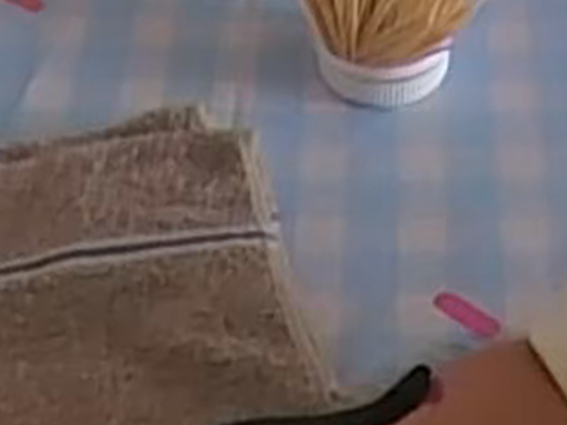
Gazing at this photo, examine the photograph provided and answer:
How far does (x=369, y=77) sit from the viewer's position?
603mm

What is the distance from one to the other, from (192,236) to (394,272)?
0.268 feet

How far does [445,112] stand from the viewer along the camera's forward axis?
0.609m

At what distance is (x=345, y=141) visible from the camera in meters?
0.598

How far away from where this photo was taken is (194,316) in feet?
1.635

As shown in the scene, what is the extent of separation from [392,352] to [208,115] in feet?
0.409

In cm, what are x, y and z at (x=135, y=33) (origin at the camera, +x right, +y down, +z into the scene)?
(-6.6, -8.0, 63.9)

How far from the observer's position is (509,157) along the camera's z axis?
0.589 meters

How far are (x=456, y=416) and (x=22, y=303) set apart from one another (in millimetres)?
222

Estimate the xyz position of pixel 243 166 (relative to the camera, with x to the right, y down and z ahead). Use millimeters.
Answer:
(-15, -17, 546)

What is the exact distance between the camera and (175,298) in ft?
1.655

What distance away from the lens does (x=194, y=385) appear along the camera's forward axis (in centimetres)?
48.0

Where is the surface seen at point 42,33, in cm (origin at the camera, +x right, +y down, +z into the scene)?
(-10.9, -8.1, 64.8)

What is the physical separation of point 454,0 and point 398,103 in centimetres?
5.1

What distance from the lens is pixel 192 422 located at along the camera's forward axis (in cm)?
47.4

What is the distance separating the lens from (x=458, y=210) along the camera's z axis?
57.5 centimetres

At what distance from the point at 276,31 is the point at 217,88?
0.157ft
